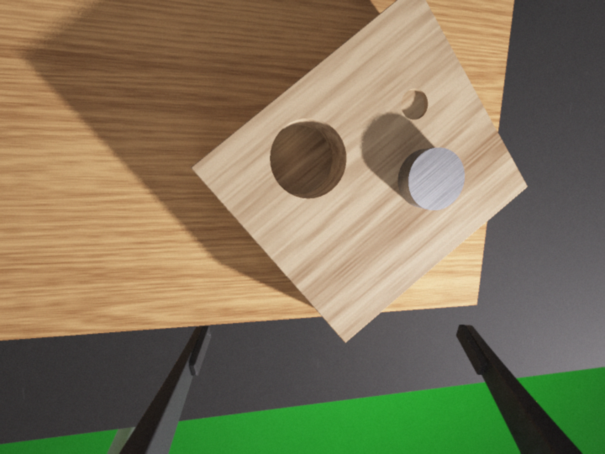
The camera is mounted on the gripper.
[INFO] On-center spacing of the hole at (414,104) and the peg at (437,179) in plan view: 4.2 cm
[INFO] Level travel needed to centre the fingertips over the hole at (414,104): 11.8 cm
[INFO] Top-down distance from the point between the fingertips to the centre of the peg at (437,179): 9.3 cm
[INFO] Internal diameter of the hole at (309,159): 4.3 cm
